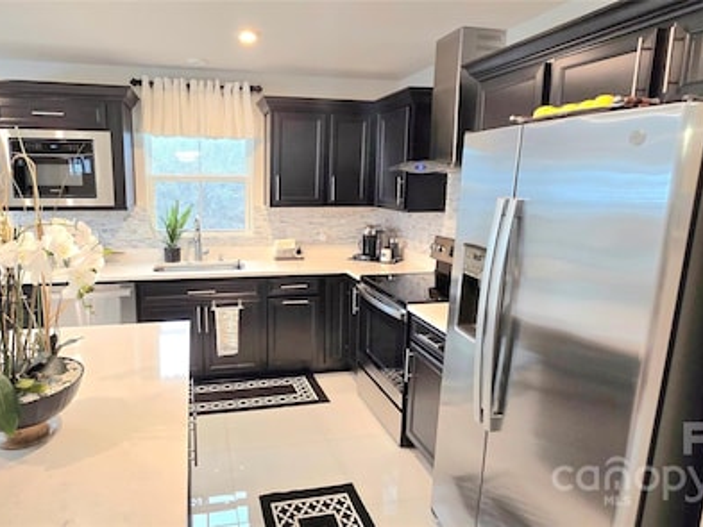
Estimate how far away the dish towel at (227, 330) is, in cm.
348.3
